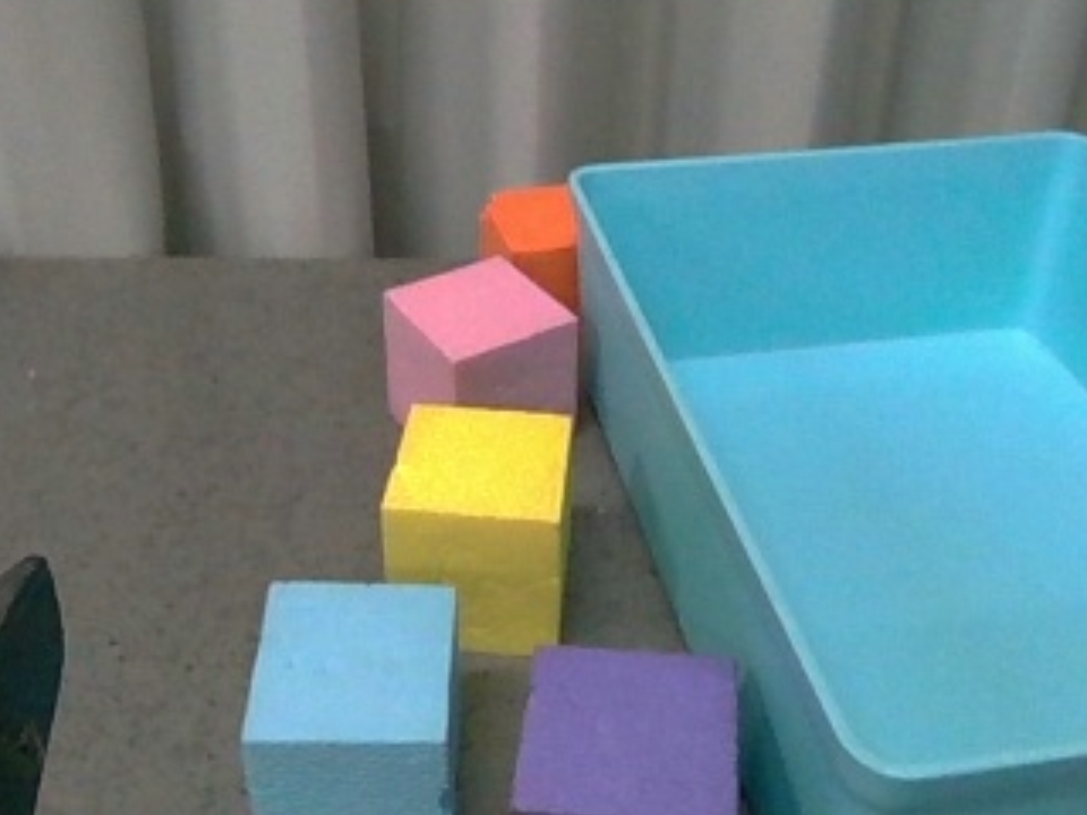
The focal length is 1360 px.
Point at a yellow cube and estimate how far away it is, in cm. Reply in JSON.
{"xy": [480, 514], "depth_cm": 42.8}
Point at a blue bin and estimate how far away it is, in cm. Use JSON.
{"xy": [939, 402], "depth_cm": 58.3}
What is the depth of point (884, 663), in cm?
45.3
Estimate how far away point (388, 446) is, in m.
0.563
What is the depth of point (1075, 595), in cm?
48.1
